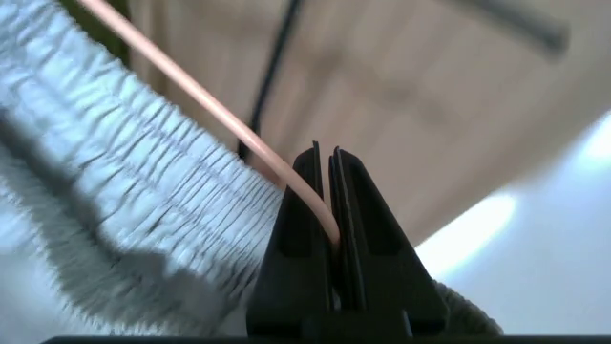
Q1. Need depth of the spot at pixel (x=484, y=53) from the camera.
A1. Depth: 62.7 centimeters.

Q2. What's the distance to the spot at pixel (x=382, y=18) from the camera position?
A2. 58.3 centimeters.

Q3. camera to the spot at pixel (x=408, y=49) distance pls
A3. Roughly 62.9 centimeters.

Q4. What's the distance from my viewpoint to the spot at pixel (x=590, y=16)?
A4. Looks like 55.8 centimeters.

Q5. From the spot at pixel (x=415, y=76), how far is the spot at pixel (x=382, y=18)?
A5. Estimated: 15.9 centimeters.

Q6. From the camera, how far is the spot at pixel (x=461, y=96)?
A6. That's 70.7 centimeters.

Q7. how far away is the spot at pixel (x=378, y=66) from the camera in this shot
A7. 66.3 centimeters.

